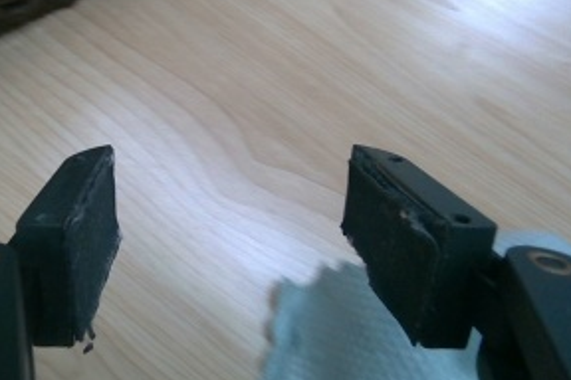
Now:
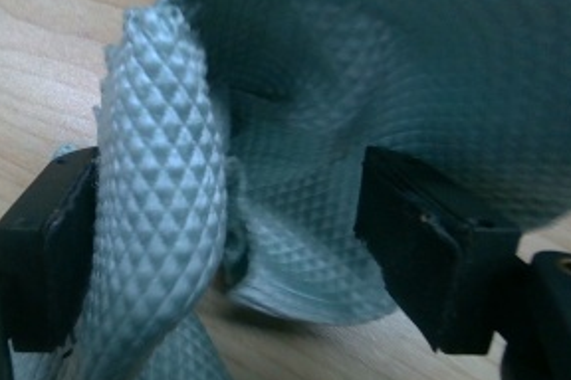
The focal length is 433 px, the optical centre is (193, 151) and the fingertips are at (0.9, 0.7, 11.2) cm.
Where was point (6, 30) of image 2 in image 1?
[250, 193]
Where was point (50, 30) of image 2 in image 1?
[278, 196]
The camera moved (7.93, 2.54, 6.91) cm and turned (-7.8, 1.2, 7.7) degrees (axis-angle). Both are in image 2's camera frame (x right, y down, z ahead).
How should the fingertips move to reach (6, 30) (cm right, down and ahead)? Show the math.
Match in image 1: (250, 193)
Lens distortion: small
Without the rotation = (250, 193) rotated by (7.8, -1.2, -7.7) degrees = (242, 127)
Parallax in x = 242 - 6 = 236 px
Pixels from centre = 242 - 193 = 49 px
Depth = (focal length · move right - pixels from centre · move ahead) / parallax = (433 · 7.93 - 49 · 6.91) / 236 = (3433.69 - 338.59) / 236 = 3095.1 / 236 = 13.1 cm
Right of the camera = (x - centre x) · depth / focal length = (6 - 193) · 13.1 / 433 = -5.7 cm
Down from the camera = (y - centre y) · depth / focal length = (30 - 151) · 13.1 / 433 = -3.7 cm
Offset = (right, down, depth) - fingertips = (-5.7, -3.7, 13.1) - (0.9, 0.7, 11.2) = (-6.6, -4.4, 1.9) cm
Would the fingertips close on that exact spot? no
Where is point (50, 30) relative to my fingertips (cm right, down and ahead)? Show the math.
Match in image 1: (278, 196)
Lens distortion: small
Without the rotation = (278, 196) rotated by (7.8, -1.2, -7.7) degrees = (270, 126)
Parallax in x = 270 - 50 = 220 px
Pixels from centre = 270 - 193 = 77 px
Depth = (focal length · move right - pixels from centre · move ahead) / parallax = (433 · 7.93 - 77 · 6.91) / 220 = (3433.69 - 532.07) / 220 = 2901.62 / 220 = 13.2 cm
Right of the camera = (x - centre x) · depth / focal length = (50 - 193) · 13.2 / 433 = -4.4 cm
Down from the camera = (y - centre y) · depth / focal length = (30 - 151) · 13.2 / 433 = -3.7 cm
Offset = (right, down, depth) - fingertips = (-4.4, -3.7, 13.2) - (0.9, 0.7, 11.2) = (-5.3, -4.4, 2.0) cm
Would the fingertips close on that exact spot? no
